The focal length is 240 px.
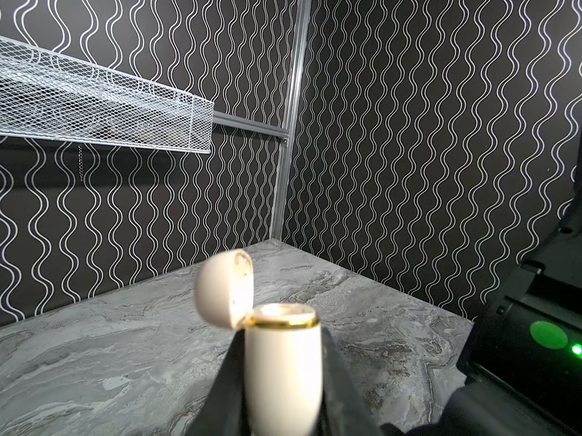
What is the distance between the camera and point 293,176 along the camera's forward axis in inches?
38.86

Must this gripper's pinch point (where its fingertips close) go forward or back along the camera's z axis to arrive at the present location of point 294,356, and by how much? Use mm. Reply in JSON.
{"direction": "back", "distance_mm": 33}

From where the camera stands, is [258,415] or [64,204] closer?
[258,415]

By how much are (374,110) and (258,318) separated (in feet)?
2.692

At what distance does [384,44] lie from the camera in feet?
2.344

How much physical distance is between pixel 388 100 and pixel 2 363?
3.167 feet

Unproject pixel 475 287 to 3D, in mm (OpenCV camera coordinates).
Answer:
(496, 172, 678)

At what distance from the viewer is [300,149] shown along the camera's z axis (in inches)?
37.46

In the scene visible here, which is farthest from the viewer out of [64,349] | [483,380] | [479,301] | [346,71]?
[346,71]

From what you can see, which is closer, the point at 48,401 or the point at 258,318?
the point at 258,318

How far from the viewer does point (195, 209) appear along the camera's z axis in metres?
0.708

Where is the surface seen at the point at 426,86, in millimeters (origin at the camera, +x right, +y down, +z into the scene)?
(375, -343, 668)

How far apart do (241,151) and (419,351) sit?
2.278 ft

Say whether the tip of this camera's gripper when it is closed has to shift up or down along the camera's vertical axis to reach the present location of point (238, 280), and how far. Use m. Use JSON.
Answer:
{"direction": "up", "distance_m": 0.028}

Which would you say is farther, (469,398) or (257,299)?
(257,299)

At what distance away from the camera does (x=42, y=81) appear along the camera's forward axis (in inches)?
13.68

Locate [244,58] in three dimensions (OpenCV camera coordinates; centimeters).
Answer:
(-14.4, -46.1, 72.5)

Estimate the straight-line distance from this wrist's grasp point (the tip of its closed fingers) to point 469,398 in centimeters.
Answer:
9.4

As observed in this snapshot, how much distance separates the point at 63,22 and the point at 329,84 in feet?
2.313

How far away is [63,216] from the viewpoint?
46.7cm

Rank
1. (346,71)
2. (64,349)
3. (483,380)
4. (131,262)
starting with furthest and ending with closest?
(346,71) → (131,262) → (64,349) → (483,380)

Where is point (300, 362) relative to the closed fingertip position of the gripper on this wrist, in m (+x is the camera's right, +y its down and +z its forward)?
(0.005, -0.011, -0.033)

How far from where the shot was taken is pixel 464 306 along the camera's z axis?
27.58 inches

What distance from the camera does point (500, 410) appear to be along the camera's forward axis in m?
0.115

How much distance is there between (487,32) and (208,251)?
36.54 inches

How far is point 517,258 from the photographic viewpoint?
616mm

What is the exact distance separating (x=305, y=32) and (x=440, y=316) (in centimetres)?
95.9
